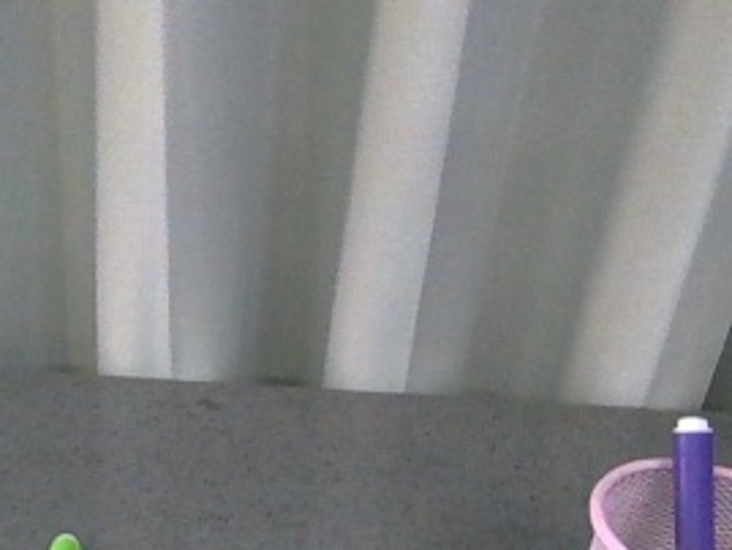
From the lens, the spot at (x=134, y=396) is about 0.652 metres away.
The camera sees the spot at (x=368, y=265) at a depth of 0.658 metres.
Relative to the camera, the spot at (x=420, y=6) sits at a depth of 0.584 metres.
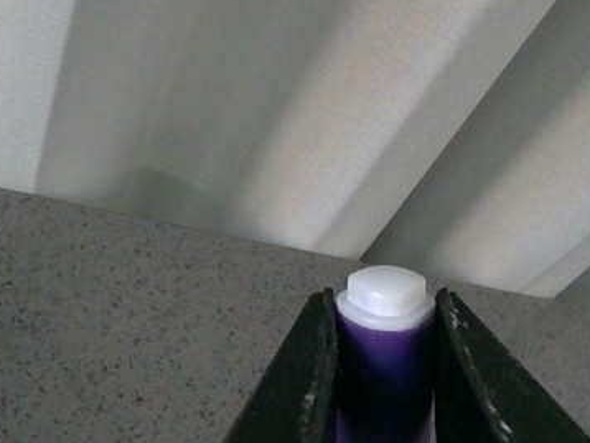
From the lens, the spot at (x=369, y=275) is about 0.094 metres away.
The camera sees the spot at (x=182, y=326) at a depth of 0.309 metres.
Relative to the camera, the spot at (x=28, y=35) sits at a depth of 0.256 metres.
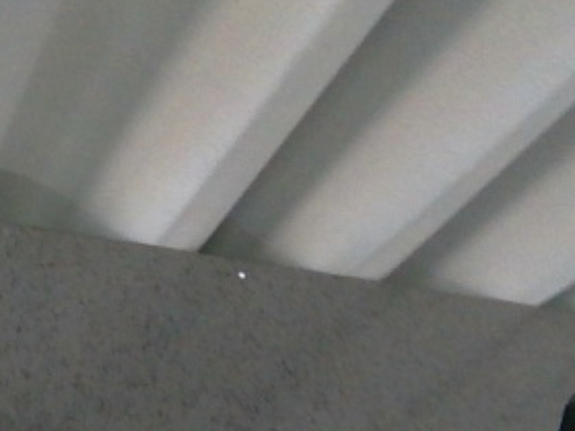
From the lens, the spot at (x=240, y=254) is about 0.600 metres away.
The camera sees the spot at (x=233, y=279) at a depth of 0.543 metres.
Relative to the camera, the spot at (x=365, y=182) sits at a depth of 0.547 metres.
